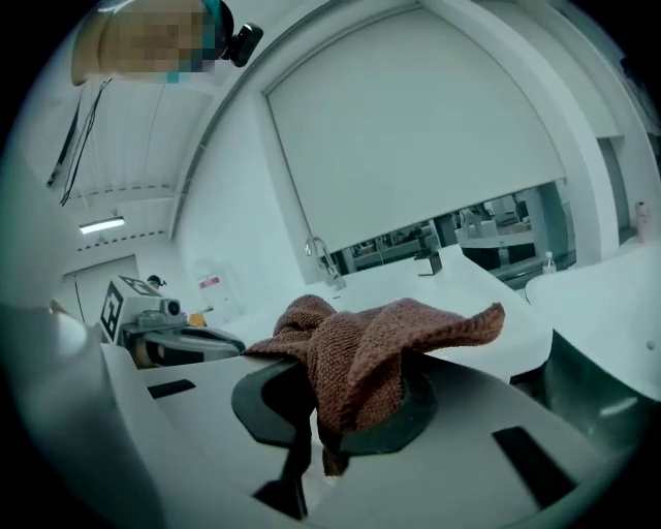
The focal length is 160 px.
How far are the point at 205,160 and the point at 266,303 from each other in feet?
5.783

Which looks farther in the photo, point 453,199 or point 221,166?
point 221,166

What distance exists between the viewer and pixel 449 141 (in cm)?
51.3

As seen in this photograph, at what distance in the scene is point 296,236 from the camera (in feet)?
2.994

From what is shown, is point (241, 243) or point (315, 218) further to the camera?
point (241, 243)

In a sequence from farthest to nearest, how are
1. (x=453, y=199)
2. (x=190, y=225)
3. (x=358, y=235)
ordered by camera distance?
(x=190, y=225), (x=358, y=235), (x=453, y=199)

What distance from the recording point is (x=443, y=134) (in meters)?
0.518

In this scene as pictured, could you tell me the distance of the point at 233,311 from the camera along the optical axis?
4.161 ft

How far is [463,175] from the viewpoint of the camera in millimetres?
529

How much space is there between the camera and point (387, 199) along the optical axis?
726 mm

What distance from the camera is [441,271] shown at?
0.443m

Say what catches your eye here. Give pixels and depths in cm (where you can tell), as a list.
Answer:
- big pale arched blind (413, 134): 58.5 cm
- window strip (496, 222)

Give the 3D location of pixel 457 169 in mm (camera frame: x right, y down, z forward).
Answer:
(557, -416, 537)

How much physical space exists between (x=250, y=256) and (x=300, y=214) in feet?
1.642

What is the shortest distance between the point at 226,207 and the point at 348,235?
1088 mm

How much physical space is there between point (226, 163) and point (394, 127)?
1328 millimetres

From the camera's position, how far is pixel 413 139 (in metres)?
0.592

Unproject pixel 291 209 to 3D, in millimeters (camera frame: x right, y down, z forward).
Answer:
(-264, -324, 920)
